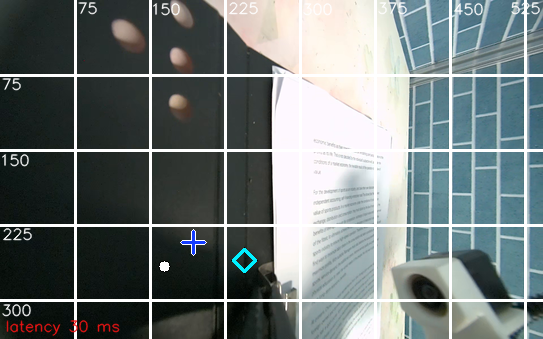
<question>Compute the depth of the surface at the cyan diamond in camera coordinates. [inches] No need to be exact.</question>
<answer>The range from the camera to the surface at the cyan diamond is 4 inches.</answer>
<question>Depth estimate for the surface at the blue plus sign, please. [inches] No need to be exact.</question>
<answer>Measured from the camera, the surface at the blue plus sign is 3 inches away.</answer>
